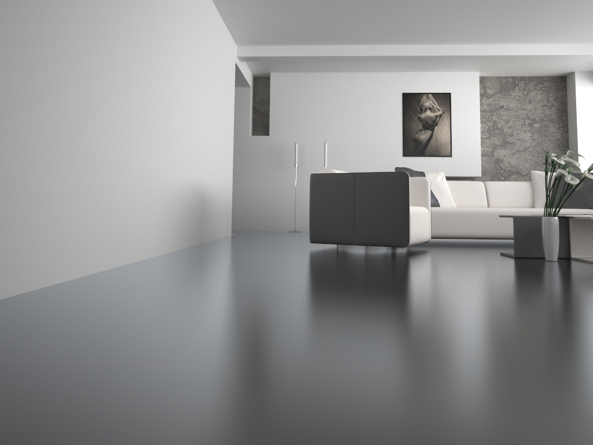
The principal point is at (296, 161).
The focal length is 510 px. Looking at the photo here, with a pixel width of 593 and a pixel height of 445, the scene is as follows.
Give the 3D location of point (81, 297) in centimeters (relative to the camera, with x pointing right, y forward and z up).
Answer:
(-82, 194, -52)

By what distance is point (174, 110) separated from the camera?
13.2 feet

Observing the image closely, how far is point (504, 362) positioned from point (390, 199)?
300 cm

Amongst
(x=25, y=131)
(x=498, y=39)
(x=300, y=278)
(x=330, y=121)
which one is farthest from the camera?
(x=330, y=121)

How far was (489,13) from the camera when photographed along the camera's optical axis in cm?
557

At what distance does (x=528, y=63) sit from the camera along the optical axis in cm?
744

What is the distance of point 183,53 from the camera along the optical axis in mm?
4261

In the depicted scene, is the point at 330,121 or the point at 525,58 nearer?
the point at 525,58

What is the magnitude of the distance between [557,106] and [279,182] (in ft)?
15.0

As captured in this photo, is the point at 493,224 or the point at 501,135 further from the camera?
the point at 501,135

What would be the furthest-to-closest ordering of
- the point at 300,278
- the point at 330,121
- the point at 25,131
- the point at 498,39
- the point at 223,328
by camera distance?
the point at 330,121, the point at 498,39, the point at 300,278, the point at 25,131, the point at 223,328

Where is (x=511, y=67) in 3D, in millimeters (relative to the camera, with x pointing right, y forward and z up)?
(3224, 7661, 1408)

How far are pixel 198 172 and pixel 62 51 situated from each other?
8.46ft

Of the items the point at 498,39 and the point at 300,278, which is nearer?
the point at 300,278

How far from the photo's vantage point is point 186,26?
14.3 feet

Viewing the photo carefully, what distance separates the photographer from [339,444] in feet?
2.48

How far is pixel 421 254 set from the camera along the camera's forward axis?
13.3ft

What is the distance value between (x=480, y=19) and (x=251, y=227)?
438 cm

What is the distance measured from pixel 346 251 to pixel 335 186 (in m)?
0.56

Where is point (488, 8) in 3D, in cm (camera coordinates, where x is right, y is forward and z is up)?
(205, 545, 163)

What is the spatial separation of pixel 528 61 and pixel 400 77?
183 cm

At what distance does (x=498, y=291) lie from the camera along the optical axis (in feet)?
7.30

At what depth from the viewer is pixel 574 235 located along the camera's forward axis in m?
3.78
